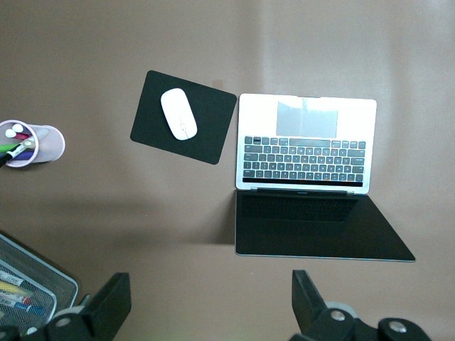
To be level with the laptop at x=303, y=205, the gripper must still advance 41.3 cm.
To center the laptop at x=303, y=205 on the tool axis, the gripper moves 16.6 cm right and 4.2 cm down.
